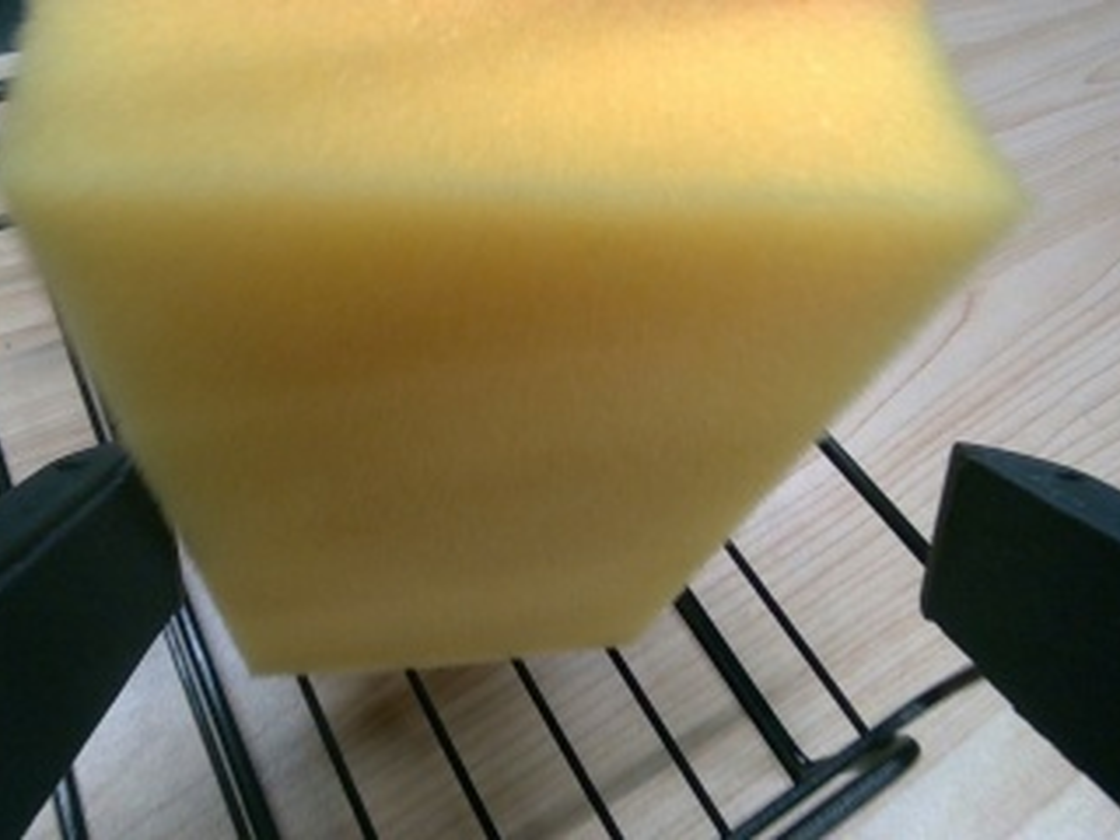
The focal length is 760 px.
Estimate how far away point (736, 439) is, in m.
0.074
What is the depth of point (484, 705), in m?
0.168
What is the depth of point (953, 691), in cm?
18.1
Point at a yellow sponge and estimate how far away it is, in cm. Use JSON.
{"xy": [491, 257], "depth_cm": 5.1}
